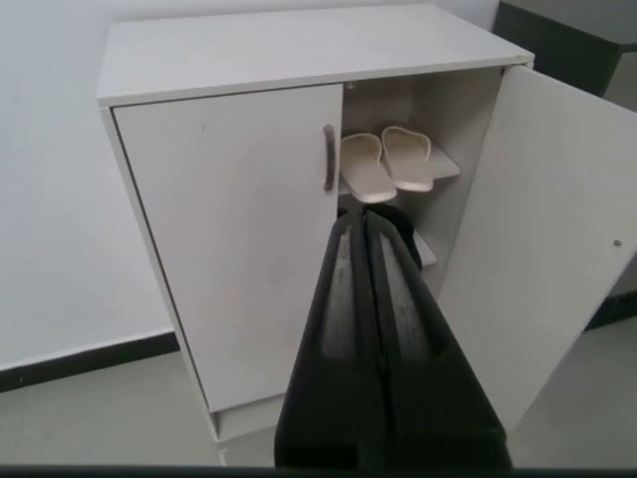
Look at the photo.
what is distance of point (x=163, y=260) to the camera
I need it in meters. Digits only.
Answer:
0.554
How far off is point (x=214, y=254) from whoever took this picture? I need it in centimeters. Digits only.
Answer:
57.7
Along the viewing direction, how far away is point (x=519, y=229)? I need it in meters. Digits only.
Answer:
0.628
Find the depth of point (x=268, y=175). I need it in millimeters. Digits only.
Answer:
527
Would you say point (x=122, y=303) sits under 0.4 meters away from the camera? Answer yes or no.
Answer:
no
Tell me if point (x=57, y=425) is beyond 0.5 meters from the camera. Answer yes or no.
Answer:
yes
